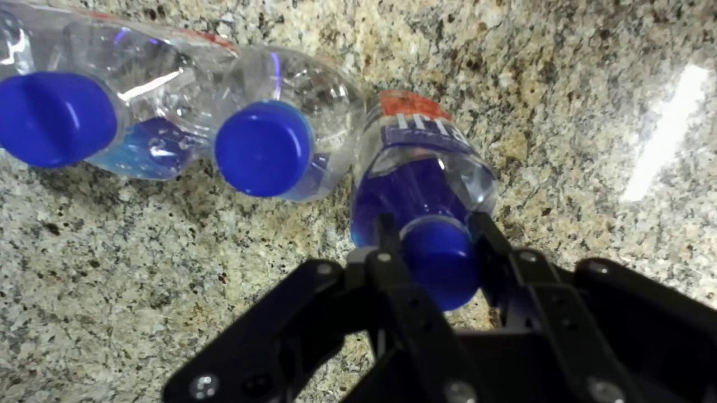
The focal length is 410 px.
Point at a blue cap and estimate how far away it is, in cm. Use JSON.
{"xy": [58, 119], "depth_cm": 12.7}
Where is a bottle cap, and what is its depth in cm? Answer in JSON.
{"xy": [439, 255], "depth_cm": 14.3}
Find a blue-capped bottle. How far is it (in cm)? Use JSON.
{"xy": [424, 181], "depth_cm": 17.2}
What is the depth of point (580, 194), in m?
0.326
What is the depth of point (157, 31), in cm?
18.1
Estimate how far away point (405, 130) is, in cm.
19.8
